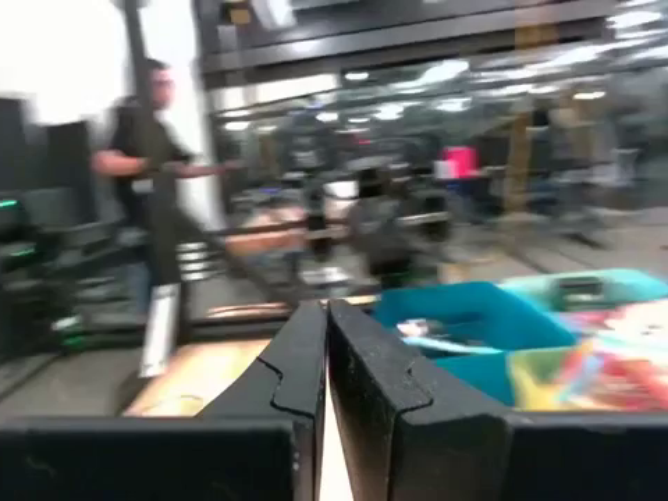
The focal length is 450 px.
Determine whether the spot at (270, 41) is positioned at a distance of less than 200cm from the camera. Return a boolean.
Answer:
false
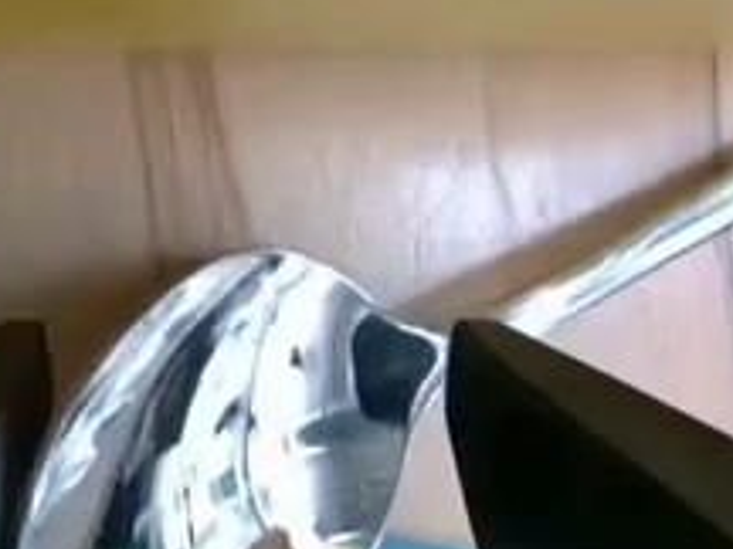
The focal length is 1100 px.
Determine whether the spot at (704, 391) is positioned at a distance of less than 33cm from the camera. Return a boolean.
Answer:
true
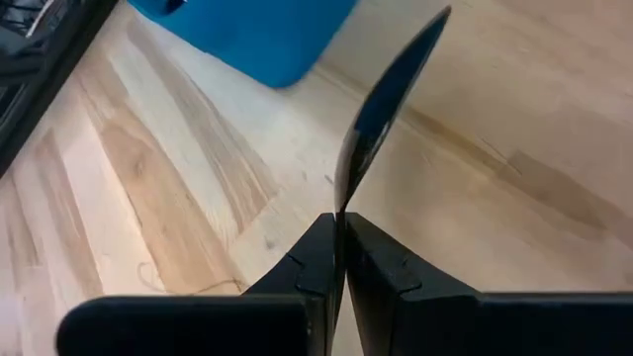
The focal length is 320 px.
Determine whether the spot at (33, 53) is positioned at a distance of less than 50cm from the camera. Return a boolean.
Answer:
true
